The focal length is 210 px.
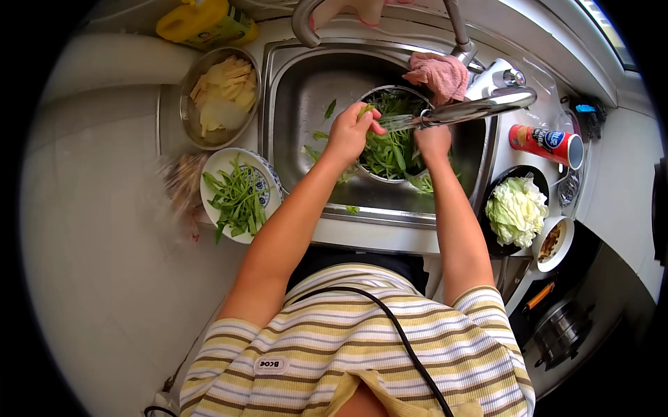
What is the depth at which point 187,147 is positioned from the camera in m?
0.44

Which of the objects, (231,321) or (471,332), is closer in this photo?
(471,332)

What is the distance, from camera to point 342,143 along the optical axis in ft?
1.03

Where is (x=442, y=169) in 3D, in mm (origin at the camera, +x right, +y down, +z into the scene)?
(189, -83, 372)

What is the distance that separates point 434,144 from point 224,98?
474 mm

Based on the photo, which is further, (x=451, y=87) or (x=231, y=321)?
(x=451, y=87)

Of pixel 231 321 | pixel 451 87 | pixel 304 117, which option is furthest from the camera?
pixel 304 117

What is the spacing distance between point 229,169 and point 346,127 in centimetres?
34.0

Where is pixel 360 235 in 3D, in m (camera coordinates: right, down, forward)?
(0.042, 0.057, 0.530)

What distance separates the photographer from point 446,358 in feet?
0.53

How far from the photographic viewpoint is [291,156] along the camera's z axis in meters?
0.61

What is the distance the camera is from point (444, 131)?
0.39 m

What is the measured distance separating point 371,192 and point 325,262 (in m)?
0.24

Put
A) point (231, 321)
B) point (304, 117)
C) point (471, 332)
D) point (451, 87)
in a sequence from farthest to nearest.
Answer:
point (304, 117)
point (451, 87)
point (231, 321)
point (471, 332)

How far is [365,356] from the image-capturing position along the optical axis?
0.596 ft

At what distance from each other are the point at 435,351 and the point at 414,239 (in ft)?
1.20

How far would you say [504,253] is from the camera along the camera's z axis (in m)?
0.49

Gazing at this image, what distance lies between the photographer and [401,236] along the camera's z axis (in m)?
0.52

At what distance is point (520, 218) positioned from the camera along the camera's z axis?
0.37 metres

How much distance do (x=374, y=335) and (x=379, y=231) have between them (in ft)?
1.12

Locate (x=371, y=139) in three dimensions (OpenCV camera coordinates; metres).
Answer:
(0.054, -0.144, 0.401)

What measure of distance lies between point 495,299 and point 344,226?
1.253 ft
